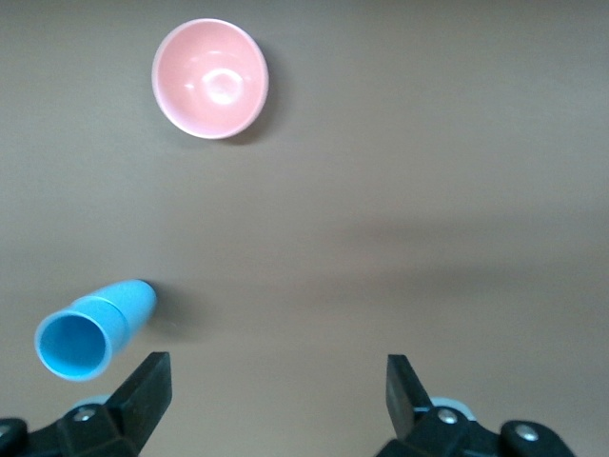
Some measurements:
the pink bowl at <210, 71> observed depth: 46.8 centimetres
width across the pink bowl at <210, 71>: 13.8 centimetres
